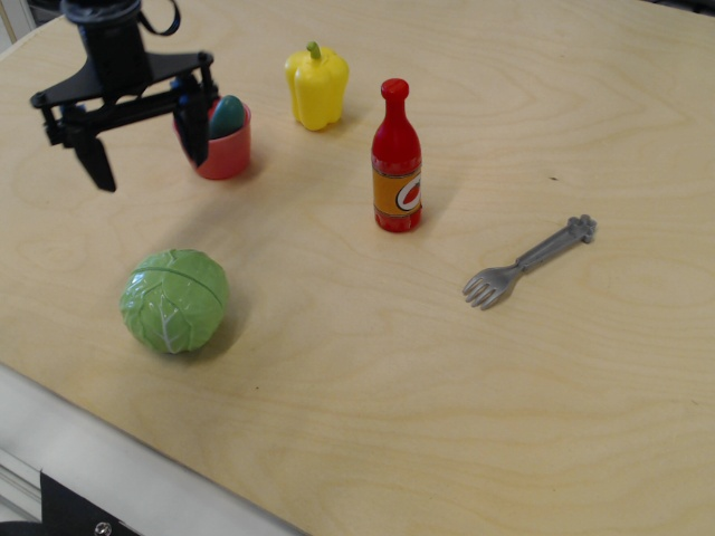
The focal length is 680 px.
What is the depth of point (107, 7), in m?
0.341
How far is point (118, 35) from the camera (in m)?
0.355
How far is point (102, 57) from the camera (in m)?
0.359
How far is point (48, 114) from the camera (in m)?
0.376
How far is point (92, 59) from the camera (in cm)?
35.9
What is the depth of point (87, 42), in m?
0.352
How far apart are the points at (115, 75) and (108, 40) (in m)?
0.020
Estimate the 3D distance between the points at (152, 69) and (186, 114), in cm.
3.0
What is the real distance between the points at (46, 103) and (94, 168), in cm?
4.6
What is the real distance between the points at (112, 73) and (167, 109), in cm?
4.3
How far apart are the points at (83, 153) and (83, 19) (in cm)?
8.0
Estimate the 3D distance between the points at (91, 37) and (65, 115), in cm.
5.1
